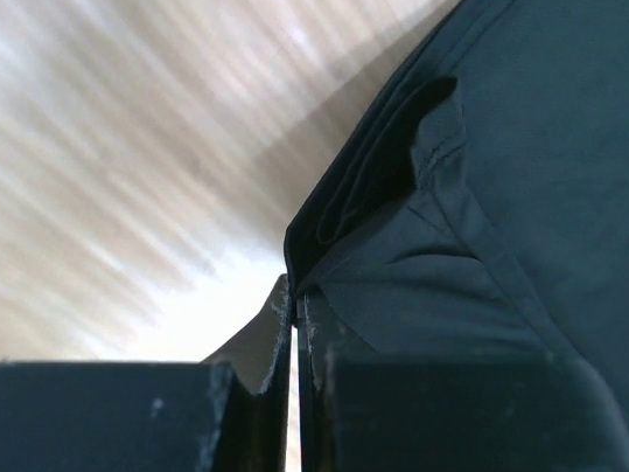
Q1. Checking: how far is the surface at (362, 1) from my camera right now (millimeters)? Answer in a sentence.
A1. The surface at (362, 1) has a depth from the camera of 180 millimetres.

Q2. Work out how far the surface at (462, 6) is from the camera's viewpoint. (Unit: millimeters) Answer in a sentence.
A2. The surface at (462, 6) appears at a camera distance of 186 millimetres.

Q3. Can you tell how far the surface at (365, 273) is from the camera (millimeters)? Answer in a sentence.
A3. The distance between the lens and the surface at (365, 273) is 187 millimetres.

